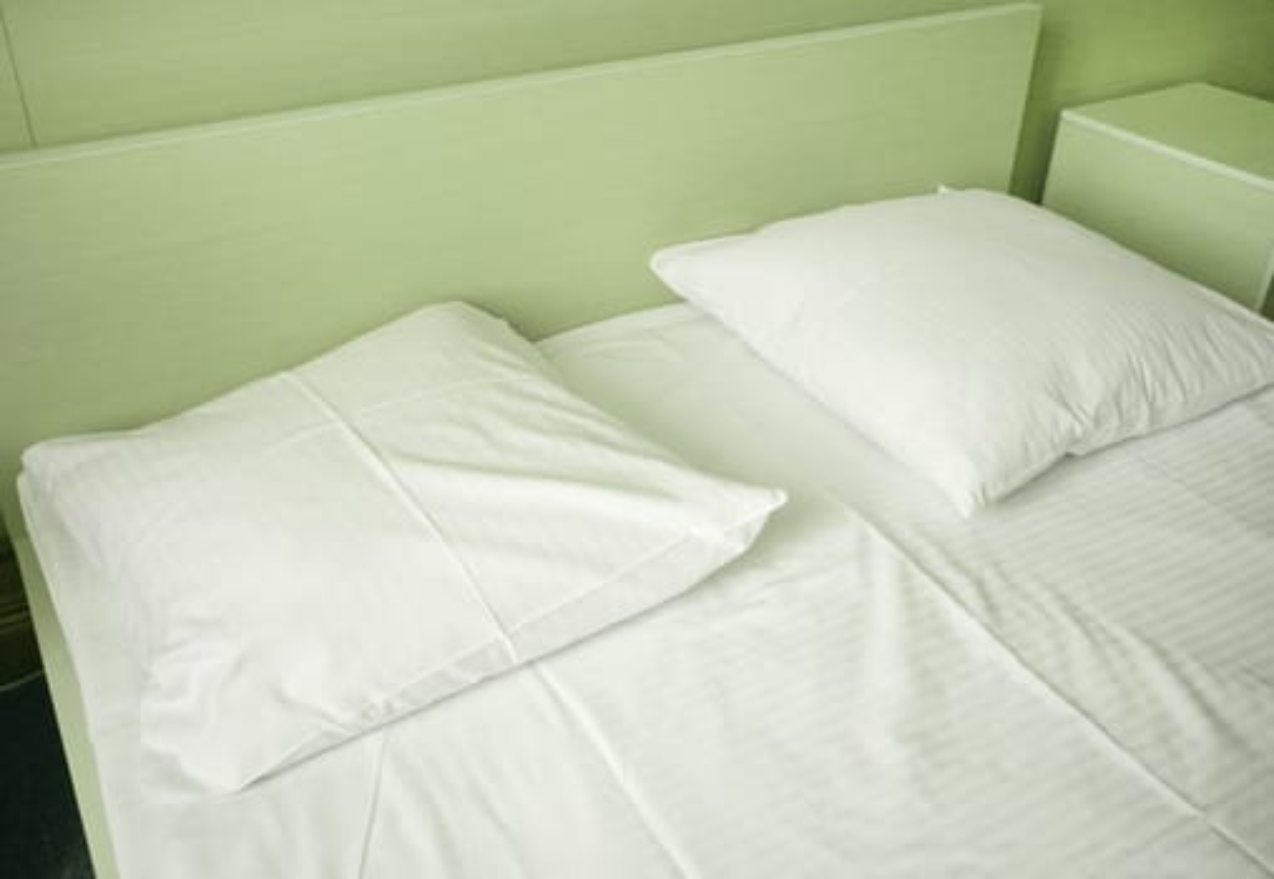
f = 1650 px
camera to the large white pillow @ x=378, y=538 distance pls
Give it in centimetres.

I'd say 157.1 cm.

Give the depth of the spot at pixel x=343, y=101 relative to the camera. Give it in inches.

The spot at pixel x=343, y=101 sits about 75.7 in away.

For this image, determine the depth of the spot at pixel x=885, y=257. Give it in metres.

The spot at pixel x=885, y=257 sits about 2.022 m away.

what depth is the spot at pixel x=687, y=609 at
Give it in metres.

It's 1.666 m away.

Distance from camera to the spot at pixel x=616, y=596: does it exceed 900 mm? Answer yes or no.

Yes

